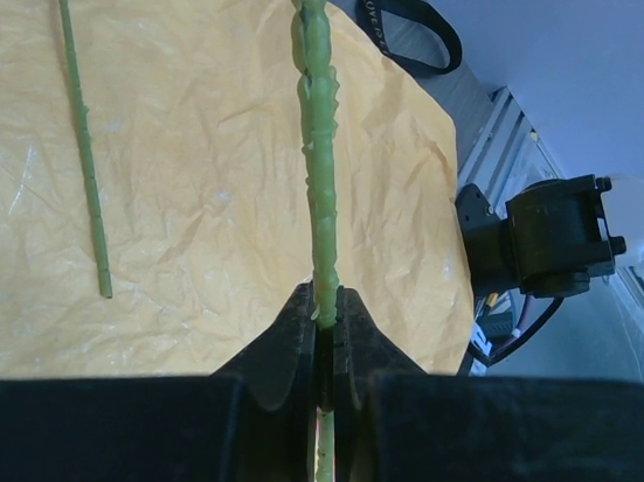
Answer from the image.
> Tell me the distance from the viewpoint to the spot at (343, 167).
39.4 centimeters
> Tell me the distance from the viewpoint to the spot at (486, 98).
62.8 centimeters
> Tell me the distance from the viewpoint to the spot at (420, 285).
39.7 centimeters
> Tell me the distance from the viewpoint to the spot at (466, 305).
41.3 centimeters
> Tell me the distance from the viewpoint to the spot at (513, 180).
60.9 centimeters
